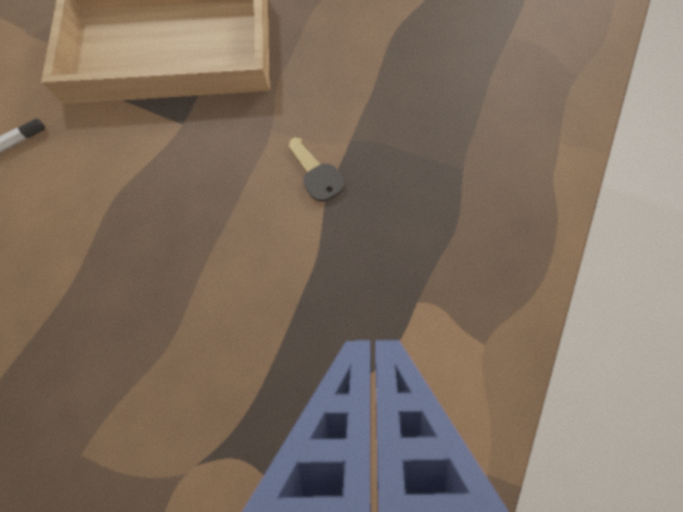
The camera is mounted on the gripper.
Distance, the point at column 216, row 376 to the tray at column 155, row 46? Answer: 8.2in.
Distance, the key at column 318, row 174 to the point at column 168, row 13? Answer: 6.1in.
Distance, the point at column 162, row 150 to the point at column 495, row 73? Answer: 8.2in.
